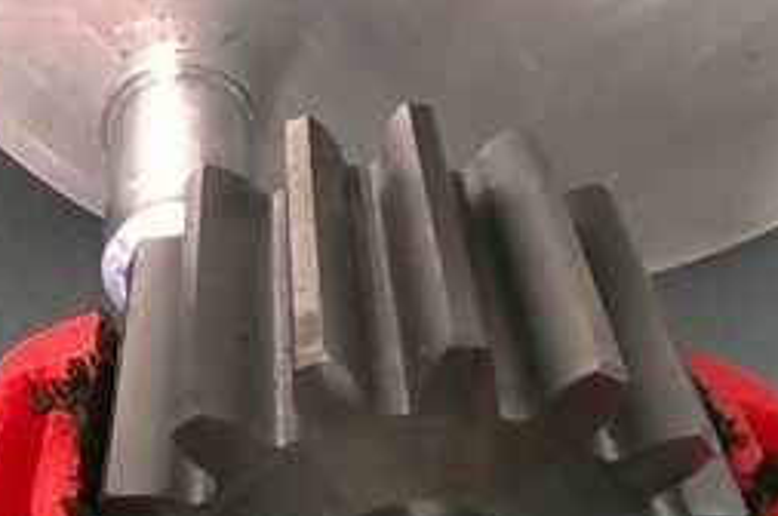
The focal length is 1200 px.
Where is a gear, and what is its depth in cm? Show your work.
Pixel: (416, 477)
Opposite edges: (105, 474), (696, 398)
Span in pixels = √((696 - 105)² + (474 - 398)²) = 596 px
Actual span ≈ 3.6 cm
Depth = focal length · actual span / span in pixels = 1200 · 3.6 / 596 = 7.2 cm
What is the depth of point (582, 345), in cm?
6.9
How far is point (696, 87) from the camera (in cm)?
12.6
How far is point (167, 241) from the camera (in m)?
0.087
